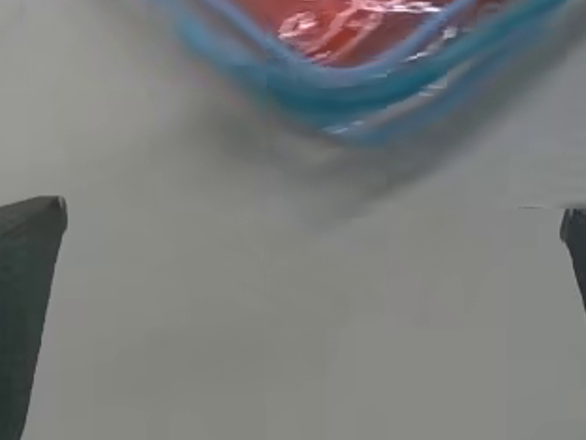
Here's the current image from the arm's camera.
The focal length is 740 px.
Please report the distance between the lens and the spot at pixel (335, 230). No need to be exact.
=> 23 centimeters
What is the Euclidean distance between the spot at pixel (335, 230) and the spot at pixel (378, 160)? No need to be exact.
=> 3 centimeters
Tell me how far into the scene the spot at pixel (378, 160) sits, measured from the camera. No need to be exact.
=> 23 centimeters
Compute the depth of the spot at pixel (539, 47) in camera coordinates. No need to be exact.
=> 23 centimeters
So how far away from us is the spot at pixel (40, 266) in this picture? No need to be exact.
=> 9 centimeters
